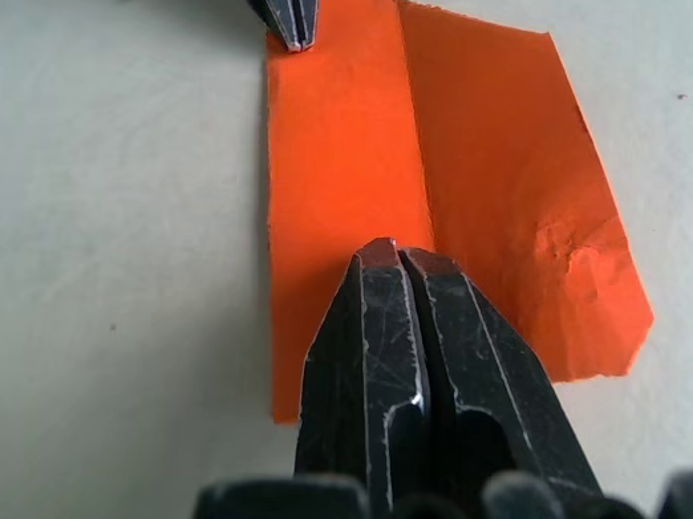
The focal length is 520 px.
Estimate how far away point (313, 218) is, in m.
0.12
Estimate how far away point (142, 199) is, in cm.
12.0
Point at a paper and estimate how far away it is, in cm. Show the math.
Position in the image: (426, 126)
Edges: (271, 195), (593, 150)
Size in the image = sqrt((593 - 271)**2 + (195 - 150)**2) = 325 px
Physical size ~ 7.4 cm
Distance = focal length * physical size / size in the image = 520 * 7.4 / 325 = 11.8 cm
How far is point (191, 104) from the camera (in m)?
0.13
